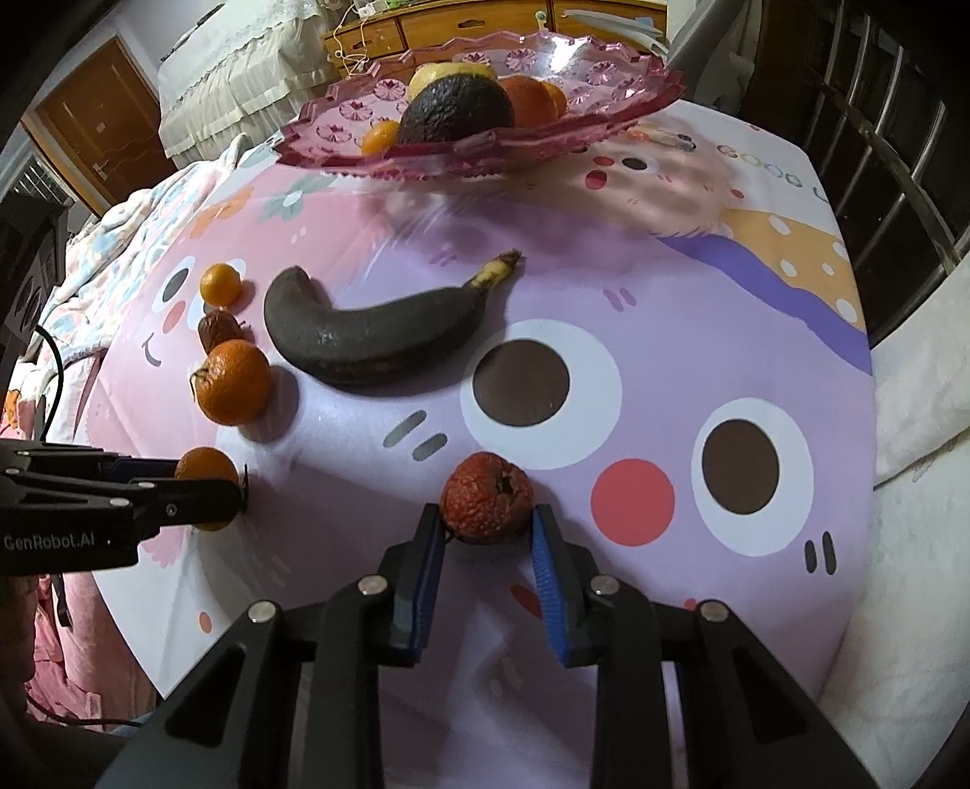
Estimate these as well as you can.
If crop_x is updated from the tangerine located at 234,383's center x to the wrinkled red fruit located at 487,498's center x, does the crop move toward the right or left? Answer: right
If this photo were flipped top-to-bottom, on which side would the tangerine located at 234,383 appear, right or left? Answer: left
